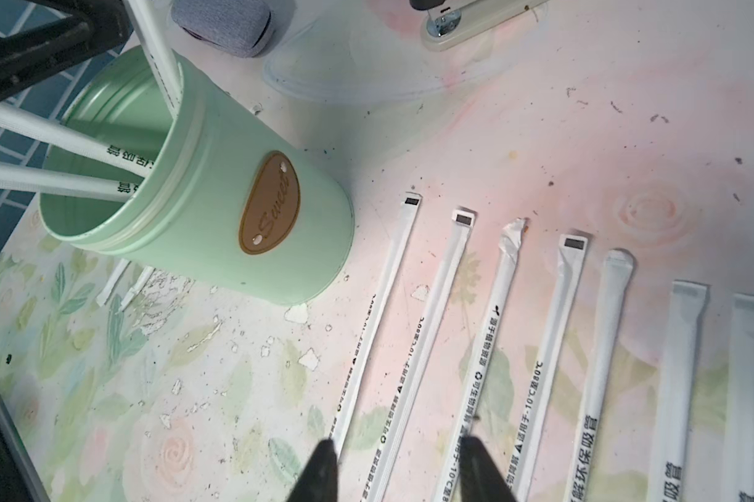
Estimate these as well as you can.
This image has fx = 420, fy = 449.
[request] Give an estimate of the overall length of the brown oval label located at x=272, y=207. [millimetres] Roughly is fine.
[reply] Roughly 56 mm.
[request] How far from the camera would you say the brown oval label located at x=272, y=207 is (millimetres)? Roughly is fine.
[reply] Roughly 237 mm.
